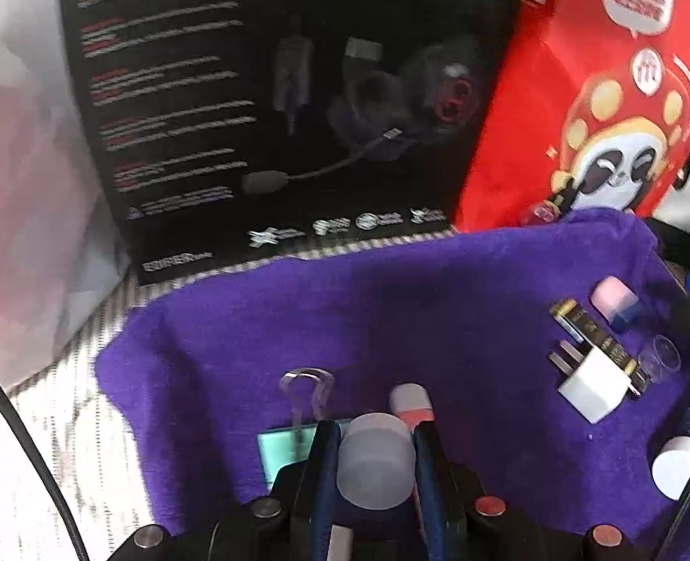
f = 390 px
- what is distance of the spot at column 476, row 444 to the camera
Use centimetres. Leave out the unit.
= 16.0
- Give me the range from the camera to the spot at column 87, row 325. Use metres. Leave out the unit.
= 0.195
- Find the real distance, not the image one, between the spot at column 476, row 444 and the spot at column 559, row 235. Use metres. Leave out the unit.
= 0.144
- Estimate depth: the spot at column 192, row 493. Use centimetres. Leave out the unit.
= 11.9
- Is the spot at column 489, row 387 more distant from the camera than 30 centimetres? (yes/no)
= No
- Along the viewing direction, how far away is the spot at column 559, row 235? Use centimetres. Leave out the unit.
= 22.1
